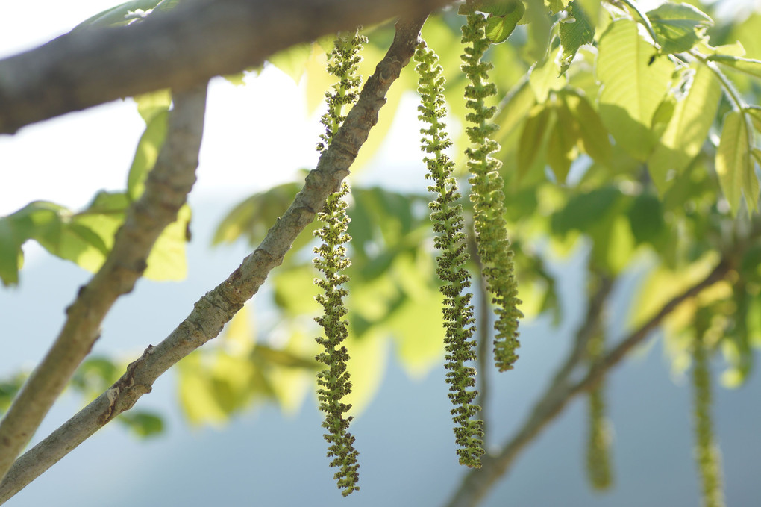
Let me know the depth of the yellow-green flower cluster at (336, 275).
[A] 45.8 cm
[B] 69.3 cm
[C] 158.3 cm
[D] 104.7 cm

A

Which is farther away in this picture, the green leaf at (630, 86) or the surface at (272, 20)?
[A] the green leaf at (630, 86)
[B] the surface at (272, 20)

A

If I'm looking through this camera, how far away is the surface at (113, 92)?
[A] 58.7 cm
[B] 32.6 cm

B

